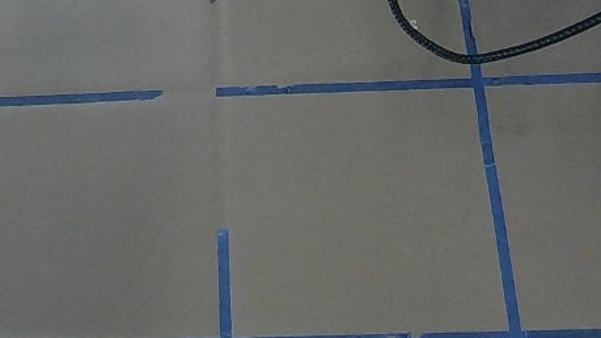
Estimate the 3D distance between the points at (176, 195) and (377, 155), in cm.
19.0
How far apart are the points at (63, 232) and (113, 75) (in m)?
0.165
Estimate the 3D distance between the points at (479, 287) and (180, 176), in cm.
28.4
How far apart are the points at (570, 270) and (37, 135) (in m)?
0.498
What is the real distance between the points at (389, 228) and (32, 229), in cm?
32.5
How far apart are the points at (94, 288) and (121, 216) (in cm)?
7.0
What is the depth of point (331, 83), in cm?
88.2
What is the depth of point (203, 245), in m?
0.825
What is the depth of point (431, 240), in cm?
81.5
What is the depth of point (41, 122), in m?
0.878
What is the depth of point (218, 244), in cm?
82.4
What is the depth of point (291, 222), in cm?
82.9
